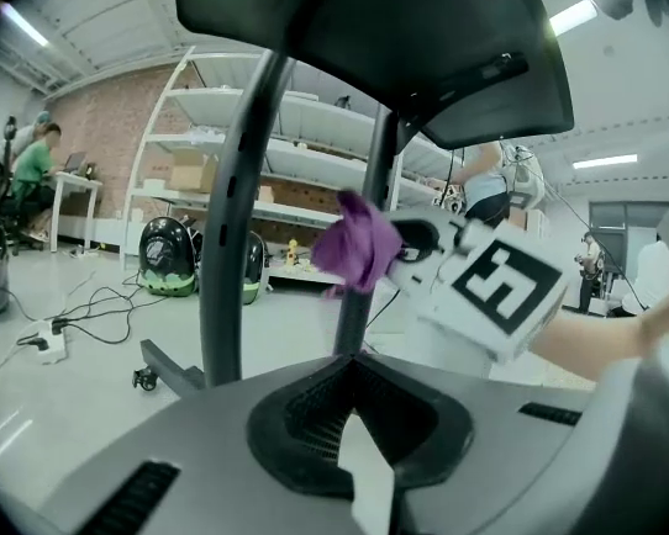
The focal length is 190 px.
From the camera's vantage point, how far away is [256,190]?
199 mm

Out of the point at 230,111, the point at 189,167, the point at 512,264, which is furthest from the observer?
the point at 230,111

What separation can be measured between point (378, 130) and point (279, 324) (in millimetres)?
825

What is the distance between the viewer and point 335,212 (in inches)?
76.63

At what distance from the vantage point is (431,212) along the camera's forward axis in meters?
0.174

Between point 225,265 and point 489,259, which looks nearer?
point 489,259

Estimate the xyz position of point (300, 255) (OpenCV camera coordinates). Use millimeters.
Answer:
(-320, -110, 1745)

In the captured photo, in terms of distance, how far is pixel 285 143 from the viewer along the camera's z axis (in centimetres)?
114.7

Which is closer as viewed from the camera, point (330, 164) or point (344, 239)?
point (344, 239)

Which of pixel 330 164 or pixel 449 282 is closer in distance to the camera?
pixel 449 282

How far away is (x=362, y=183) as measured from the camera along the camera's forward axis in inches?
61.71

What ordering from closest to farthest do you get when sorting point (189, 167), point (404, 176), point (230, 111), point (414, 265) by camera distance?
point (414, 265), point (189, 167), point (230, 111), point (404, 176)

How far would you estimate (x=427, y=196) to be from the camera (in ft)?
5.016

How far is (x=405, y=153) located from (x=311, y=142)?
0.963m

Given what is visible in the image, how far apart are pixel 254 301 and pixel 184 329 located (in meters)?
0.488

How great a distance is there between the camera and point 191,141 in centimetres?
99.2

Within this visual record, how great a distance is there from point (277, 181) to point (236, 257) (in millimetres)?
1868

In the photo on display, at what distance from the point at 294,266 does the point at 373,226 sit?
127.6 cm

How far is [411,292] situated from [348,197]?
4.58 inches

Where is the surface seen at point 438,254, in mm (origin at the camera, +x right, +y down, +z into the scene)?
(95, -12, 154)

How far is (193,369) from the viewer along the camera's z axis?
0.257m

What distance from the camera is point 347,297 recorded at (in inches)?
11.53

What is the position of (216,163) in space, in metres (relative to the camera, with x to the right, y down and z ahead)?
(-0.810, -0.701, 1.067)
